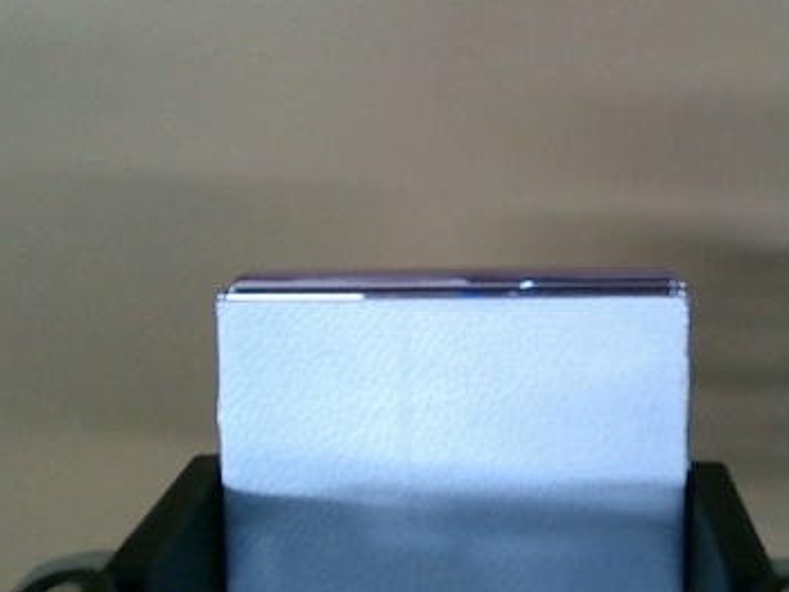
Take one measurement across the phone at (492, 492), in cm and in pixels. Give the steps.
Actual span ≈ 7.3 cm
Edges: (227, 492), (683, 492)
Apparent span = 683 - 227 = 456 px
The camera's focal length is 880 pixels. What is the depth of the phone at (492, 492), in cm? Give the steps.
Depth = focal length * actual span / apparent span = 880 * 7.3 / 456 = 14.1 cm
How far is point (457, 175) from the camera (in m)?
0.284
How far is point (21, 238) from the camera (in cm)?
28.8
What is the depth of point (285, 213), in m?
0.287
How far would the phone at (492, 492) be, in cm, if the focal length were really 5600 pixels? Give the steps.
Depth = focal length * actual span / apparent span = 5600 * 7.3 / 456 = 89.6 cm
